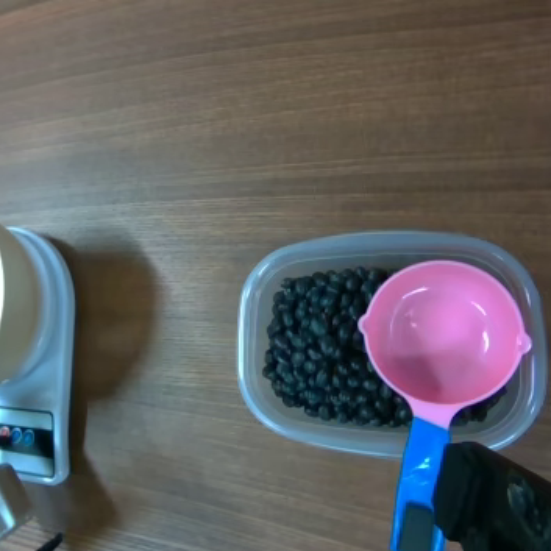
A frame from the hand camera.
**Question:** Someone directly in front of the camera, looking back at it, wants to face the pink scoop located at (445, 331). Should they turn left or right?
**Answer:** left

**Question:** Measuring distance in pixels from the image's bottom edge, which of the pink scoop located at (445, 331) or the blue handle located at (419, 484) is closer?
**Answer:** the blue handle

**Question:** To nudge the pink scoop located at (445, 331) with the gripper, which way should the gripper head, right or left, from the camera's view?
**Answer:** right

